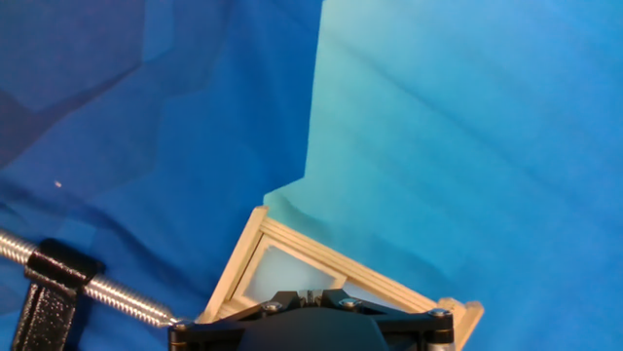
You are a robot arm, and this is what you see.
[INFO] distance camera to the point at (572,78): 253 mm.
[INFO] sensor-to-point at (167,322) distance: 268 mm.
[INFO] point-to-point distance the point at (167,322)–the point at (393,72): 202 mm.
[INFO] the point at (393,72) depth (from camera): 260 mm.
[INFO] distance the point at (572,78) to the point at (603,109): 25 mm.
